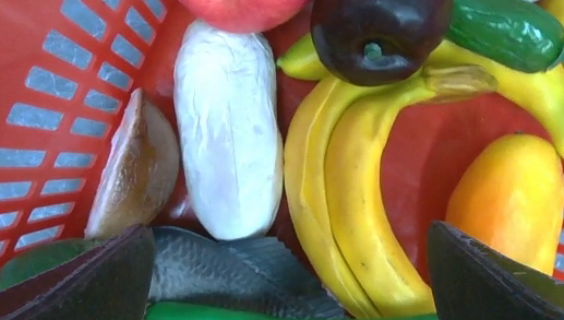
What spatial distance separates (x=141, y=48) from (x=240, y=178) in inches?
3.52

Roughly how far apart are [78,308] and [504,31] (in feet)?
0.712

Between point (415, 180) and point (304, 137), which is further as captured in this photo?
point (415, 180)

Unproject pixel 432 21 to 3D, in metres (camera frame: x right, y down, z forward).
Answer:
(0.064, -0.059, 0.201)

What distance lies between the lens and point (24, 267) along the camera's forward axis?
0.199m

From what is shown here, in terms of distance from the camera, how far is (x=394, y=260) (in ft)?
0.720

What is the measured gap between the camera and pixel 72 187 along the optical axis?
24.6cm

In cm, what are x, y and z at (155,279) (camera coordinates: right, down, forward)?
(-6.2, 5.9, 23.2)

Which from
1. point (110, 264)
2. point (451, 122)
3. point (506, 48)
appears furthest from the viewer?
point (451, 122)

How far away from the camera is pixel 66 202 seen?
0.246 m

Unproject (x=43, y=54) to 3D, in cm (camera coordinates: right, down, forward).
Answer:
(-8.9, -3.9, 17.8)

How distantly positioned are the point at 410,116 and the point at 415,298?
0.115 m

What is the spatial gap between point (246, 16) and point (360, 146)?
8.0cm

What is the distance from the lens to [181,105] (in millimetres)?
240

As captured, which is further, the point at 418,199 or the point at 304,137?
the point at 418,199

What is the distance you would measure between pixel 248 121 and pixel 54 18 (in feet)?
0.314

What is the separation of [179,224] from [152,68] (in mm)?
89

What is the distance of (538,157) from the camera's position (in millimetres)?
240

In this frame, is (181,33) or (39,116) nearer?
(39,116)

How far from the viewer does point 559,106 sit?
24.6cm

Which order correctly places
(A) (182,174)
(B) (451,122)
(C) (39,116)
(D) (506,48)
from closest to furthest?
(C) (39,116) < (D) (506,48) < (A) (182,174) < (B) (451,122)

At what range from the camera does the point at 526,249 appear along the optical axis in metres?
0.232

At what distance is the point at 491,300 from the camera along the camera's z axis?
0.320ft
